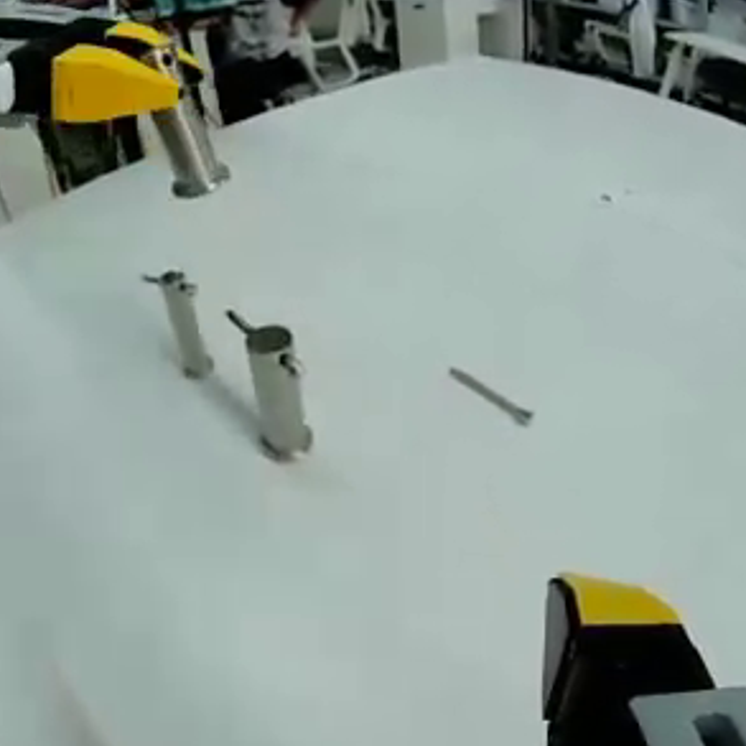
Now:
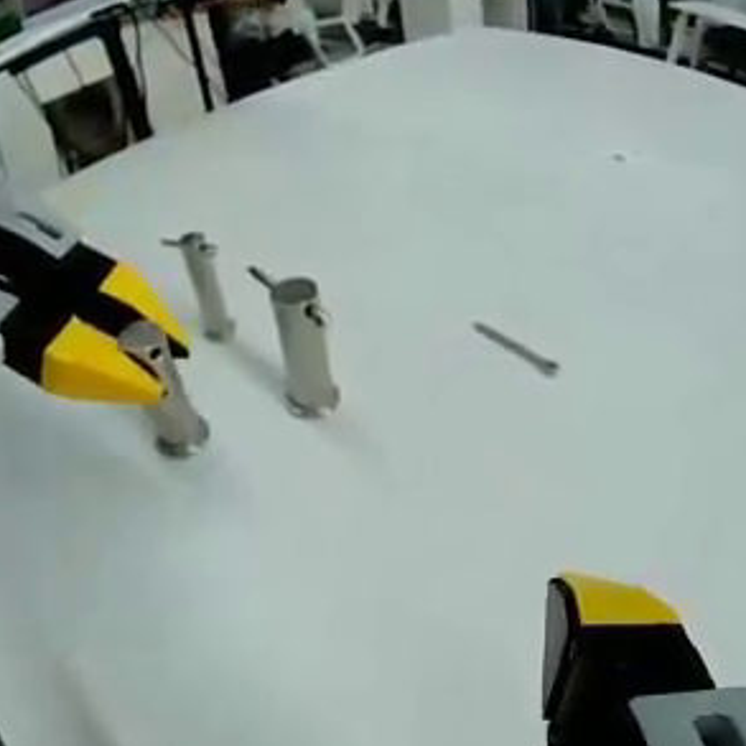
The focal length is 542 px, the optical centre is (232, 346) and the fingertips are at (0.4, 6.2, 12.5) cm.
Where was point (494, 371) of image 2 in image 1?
[469, 417]
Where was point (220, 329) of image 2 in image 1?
[197, 367]
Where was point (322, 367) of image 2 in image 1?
[295, 414]
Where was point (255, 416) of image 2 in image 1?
[230, 455]
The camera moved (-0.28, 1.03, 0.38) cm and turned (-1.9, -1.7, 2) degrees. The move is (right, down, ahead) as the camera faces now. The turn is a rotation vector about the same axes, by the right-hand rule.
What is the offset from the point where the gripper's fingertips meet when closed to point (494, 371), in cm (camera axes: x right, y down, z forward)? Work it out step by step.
In image 1: (469, 417)
Lens distortion: too large to triangulate
Depth: about 24.1 cm
Right of the camera: about 12.6 cm
Down from the camera: about 1.2 cm
From the fingertips = (right, down, depth) - fingertips = (12.6, 1.2, 24.1) - (0.4, 6.2, 12.5) = (12.2, -5.0, 11.6) cm
Is that point where the fingertips would close? no
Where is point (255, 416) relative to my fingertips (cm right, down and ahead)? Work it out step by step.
In image 1: (230, 455)
Lens distortion: small
Corrected for the turn = (230, 455) rotated by (1.9, 1.7, -2) degrees = (250, 436)
Parallax in y = 436 - 416 = 20 px
Pixels from centre = 436 - 346 = 90 px
Depth = (focal length * move down - pixels from centre * move ahead) / parallax = (542 * 1.03 - 90 * 0.38) / 20 = (558.26 - 34.2) / 20 = 524.06 / 20 = 26.2 cm
Right of the camera = (x - centre x) * depth / focal length = (255 - 232) * 26.2 / 542 = 1.1 cm
Down from the camera = (y - centre y) * depth / focal length = (416 - 346) * 26.2 / 542 = 3.4 cm
From the fingertips = (right, down, depth) - fingertips = (1.1, 3.4, 26.2) - (0.4, 6.2, 12.5) = (0.7, -2.8, 13.7) cm
Is that point where the fingertips would close? no
